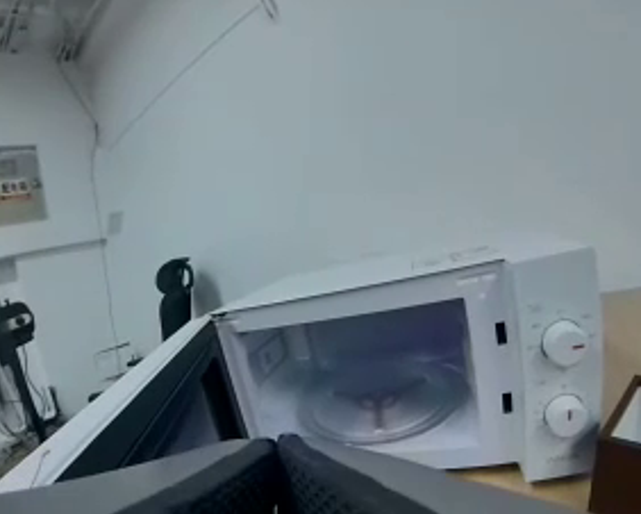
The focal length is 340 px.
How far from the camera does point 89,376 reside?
6.983 ft

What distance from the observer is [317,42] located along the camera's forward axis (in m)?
1.30

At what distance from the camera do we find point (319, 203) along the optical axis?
4.681 ft

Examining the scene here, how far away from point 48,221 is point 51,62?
137.7 centimetres

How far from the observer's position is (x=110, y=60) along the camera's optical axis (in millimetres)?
2127

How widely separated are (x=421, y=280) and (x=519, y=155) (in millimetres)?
903

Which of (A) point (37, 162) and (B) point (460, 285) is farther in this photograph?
(A) point (37, 162)

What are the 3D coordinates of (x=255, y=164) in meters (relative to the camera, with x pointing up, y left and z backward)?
(0.436, 0.298, -1.575)

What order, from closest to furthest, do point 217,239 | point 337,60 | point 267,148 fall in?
point 337,60 → point 267,148 → point 217,239

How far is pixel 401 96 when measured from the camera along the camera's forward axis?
1178 millimetres

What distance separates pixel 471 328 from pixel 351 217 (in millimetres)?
1028

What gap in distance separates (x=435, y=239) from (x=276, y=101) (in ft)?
2.95

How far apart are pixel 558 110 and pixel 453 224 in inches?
19.26

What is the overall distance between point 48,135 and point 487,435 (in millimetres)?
3063

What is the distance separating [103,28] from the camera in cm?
207.6

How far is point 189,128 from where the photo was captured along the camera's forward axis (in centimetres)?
177.2

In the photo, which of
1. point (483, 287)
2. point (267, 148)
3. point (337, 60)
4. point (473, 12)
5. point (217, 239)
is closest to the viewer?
point (483, 287)

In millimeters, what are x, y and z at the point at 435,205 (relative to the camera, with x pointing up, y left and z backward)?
(177, -399, -1185)

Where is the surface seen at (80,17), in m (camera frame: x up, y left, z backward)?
(1.884, 1.765, -1.957)

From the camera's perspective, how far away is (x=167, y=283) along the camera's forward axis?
1.61m

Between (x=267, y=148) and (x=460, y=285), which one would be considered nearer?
(x=460, y=285)

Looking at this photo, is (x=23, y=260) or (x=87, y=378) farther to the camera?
(x=87, y=378)

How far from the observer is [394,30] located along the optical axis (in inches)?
44.79
